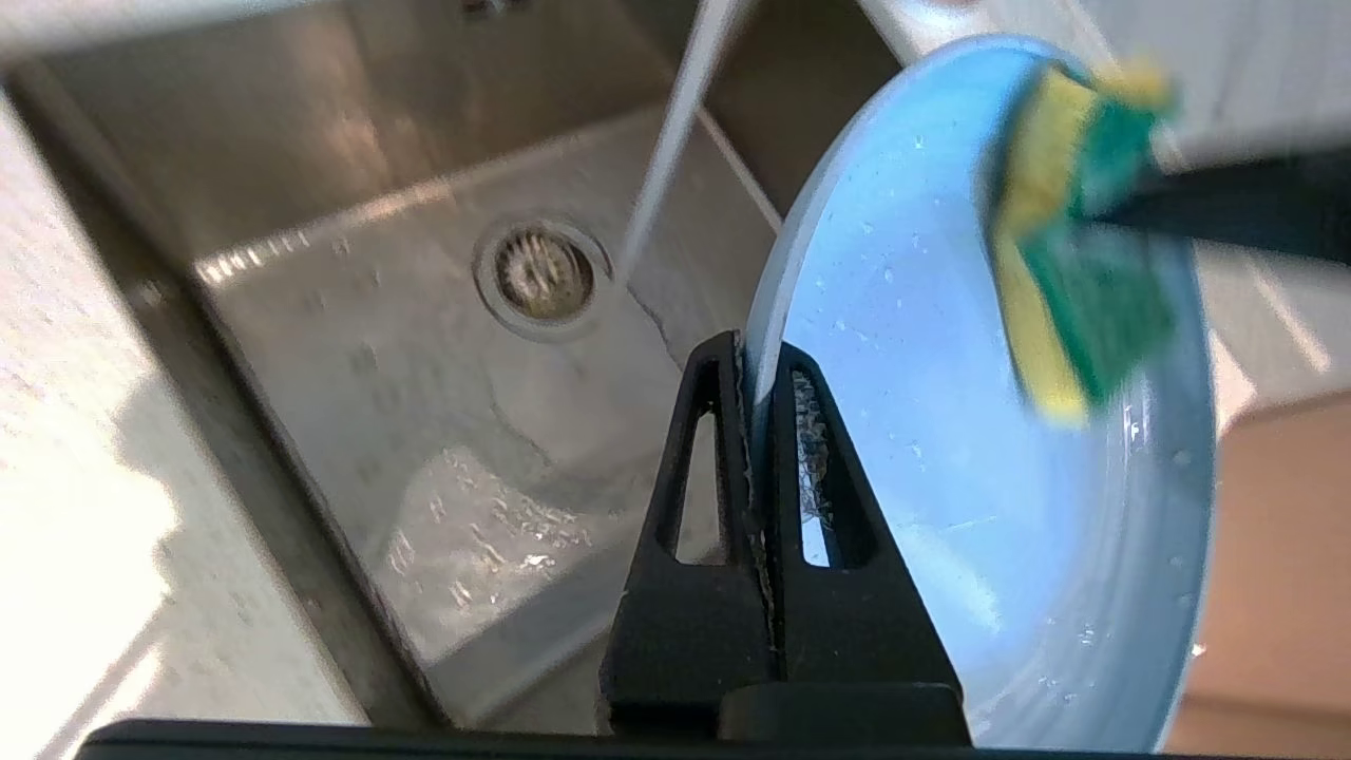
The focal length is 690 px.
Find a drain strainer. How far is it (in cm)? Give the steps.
Pixel: (541, 267)
Opposite edges: (480, 243), (590, 304)
Size in the image = √((590 - 480)² + (304 - 243)²) = 126 px
Real size ≈ 10.0 cm
Distance = focal length × real size / size in the image = 690 × 10.0 / 126 = 54.8 cm
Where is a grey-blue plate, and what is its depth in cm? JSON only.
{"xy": [1048, 518], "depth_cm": 19.6}
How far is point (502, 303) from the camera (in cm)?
54.1
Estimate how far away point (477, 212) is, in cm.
55.5
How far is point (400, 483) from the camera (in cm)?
47.6
